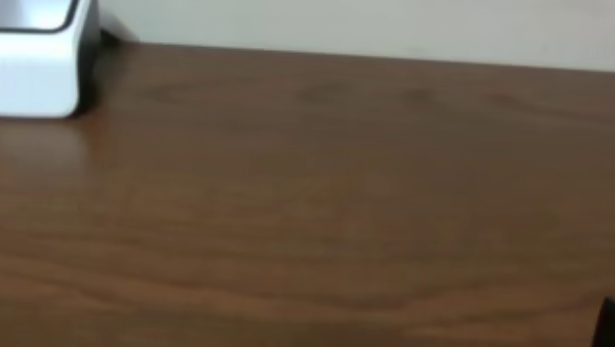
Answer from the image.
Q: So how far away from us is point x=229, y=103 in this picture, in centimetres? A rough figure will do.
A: 51 cm
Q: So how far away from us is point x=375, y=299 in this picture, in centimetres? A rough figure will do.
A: 34 cm
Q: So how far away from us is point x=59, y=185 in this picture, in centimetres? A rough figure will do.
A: 40 cm
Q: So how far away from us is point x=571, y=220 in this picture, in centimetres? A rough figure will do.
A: 41 cm
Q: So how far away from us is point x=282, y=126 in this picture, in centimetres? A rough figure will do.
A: 49 cm
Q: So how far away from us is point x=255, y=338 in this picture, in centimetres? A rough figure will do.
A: 31 cm
